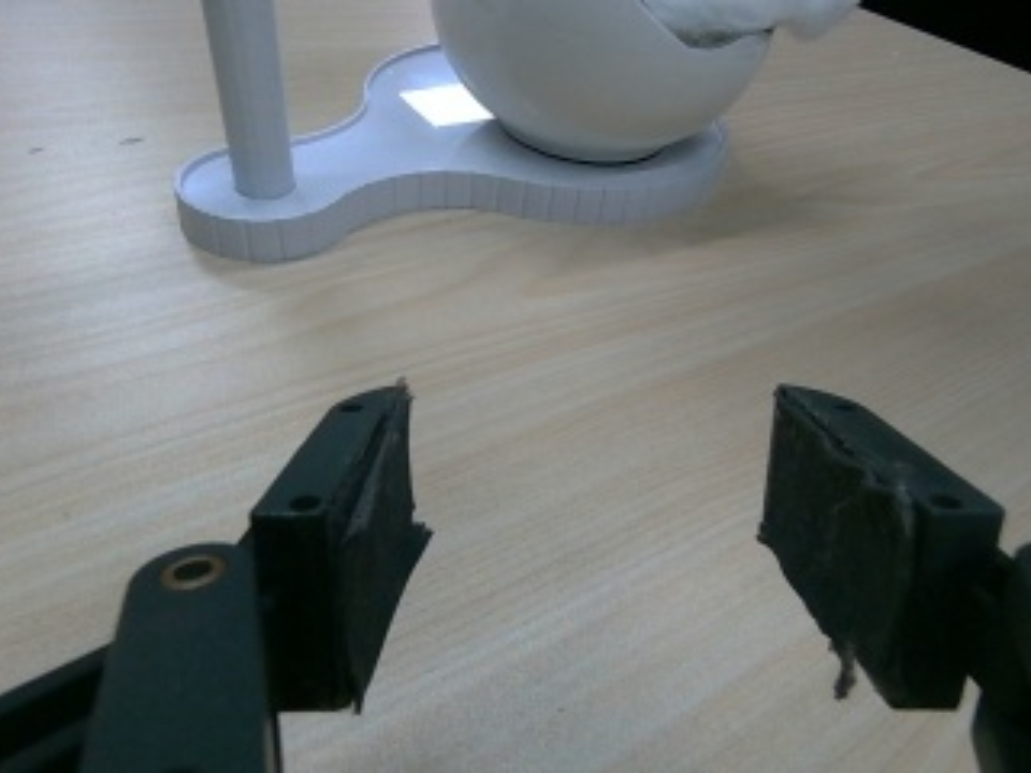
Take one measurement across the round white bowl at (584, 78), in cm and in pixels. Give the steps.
True size ≈ 10.8 cm
Edges: (462, 82), (749, 82)
Apparent size = 749 - 462 = 287 px
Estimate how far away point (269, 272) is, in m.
0.227
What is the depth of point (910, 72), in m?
0.497
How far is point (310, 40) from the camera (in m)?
0.390
